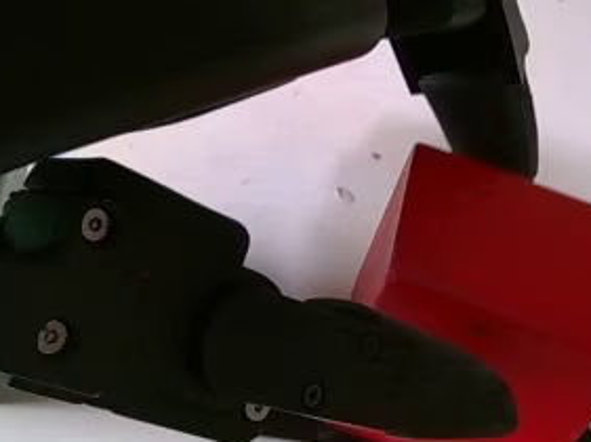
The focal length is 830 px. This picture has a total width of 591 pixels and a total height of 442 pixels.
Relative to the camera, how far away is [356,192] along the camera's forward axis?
206mm

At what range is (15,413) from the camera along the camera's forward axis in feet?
0.470

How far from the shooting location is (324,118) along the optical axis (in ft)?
0.728

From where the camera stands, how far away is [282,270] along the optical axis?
0.183m

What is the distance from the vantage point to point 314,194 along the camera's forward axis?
0.660 ft

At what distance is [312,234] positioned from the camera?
19.3 centimetres
